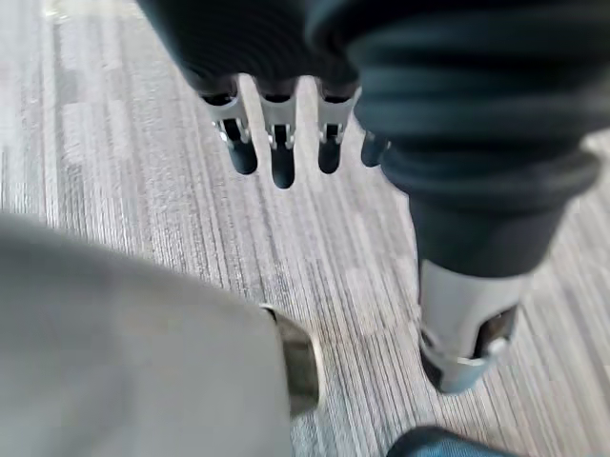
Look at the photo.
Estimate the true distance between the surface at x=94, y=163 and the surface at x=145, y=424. My estimate is 463 mm.
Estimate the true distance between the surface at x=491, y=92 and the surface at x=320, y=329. My estimate is 428 mm.
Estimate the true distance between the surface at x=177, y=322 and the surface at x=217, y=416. My estimate is 41 mm.
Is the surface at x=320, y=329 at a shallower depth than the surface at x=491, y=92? No
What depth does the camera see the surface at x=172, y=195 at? 441 mm, roughly.
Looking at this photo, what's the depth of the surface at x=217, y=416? That's 114 mm.
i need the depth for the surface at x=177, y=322 Estimated at 109 mm.
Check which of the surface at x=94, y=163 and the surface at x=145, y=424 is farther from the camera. My answer is the surface at x=94, y=163.
